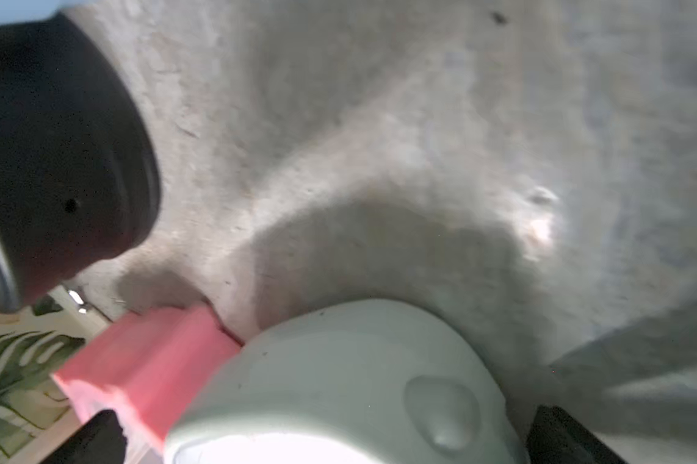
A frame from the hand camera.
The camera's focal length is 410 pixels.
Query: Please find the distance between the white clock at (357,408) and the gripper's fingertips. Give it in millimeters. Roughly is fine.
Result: 24 mm
